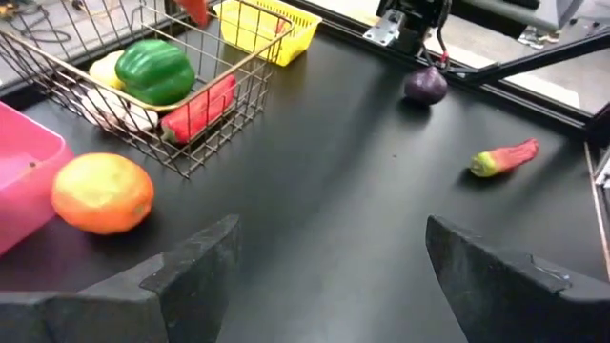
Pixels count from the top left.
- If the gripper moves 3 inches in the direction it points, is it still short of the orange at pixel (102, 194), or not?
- yes
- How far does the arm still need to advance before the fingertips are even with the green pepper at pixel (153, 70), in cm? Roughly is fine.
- 28 centimeters
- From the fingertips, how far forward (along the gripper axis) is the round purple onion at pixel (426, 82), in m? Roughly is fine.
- 0.41 meters
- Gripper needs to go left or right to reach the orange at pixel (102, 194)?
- left
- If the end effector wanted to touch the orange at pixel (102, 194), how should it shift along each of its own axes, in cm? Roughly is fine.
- left by 18 centimeters, down by 5 centimeters and forward by 13 centimeters
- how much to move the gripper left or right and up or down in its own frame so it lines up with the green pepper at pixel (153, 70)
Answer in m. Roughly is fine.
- left by 0.19 meters and up by 0.05 meters
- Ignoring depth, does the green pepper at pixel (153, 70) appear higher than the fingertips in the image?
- yes
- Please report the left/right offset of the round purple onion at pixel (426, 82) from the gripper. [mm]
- right by 175 millimeters
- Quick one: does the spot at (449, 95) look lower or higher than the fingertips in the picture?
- higher
